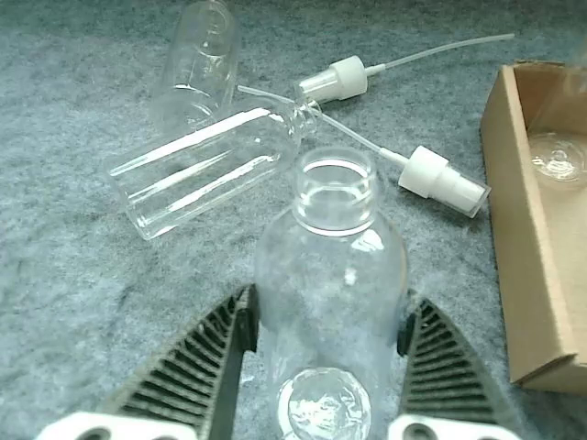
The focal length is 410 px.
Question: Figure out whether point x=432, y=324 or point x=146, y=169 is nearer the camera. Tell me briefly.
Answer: Point x=432, y=324, I think.

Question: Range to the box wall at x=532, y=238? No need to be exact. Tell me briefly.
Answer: Roughly 17 centimeters from the viewpoint.

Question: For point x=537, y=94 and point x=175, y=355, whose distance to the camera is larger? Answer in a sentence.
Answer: I think point x=537, y=94.

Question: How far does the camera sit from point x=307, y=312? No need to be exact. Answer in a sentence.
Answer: I'd estimate 11 centimeters.

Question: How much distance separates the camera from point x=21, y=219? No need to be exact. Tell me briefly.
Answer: Around 22 centimeters.

